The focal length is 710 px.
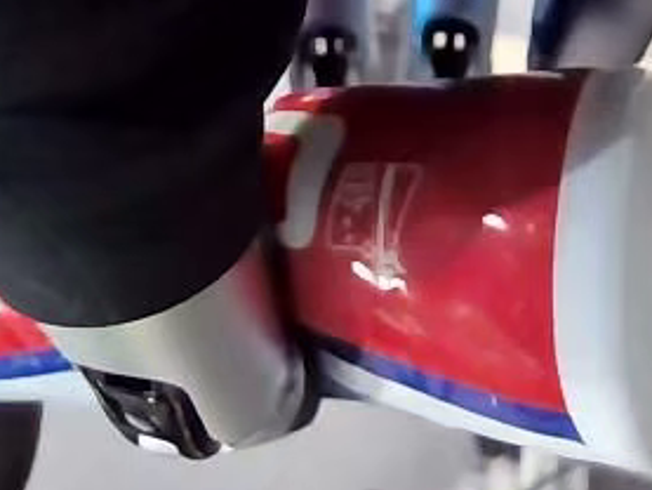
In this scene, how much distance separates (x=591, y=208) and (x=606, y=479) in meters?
1.100

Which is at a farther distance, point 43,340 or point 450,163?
point 43,340

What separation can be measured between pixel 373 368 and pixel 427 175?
0.027 m

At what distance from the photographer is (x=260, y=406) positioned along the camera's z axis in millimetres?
91

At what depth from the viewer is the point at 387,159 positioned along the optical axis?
0.082m

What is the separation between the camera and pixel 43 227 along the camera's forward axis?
0.063 metres

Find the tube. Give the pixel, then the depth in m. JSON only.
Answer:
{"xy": [483, 255], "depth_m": 0.073}

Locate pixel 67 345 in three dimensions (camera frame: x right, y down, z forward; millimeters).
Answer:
(-26, 10, 80)

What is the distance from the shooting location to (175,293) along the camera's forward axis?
73mm

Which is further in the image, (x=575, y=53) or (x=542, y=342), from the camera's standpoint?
(x=575, y=53)

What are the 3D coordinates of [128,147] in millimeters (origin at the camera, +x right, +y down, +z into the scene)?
(-15, -8, 58)

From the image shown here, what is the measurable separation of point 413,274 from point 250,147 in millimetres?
24

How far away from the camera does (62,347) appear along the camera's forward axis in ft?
0.267

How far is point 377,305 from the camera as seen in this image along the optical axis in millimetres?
84

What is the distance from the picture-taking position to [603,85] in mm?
70

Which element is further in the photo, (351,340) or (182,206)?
(351,340)

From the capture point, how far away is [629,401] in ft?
0.241
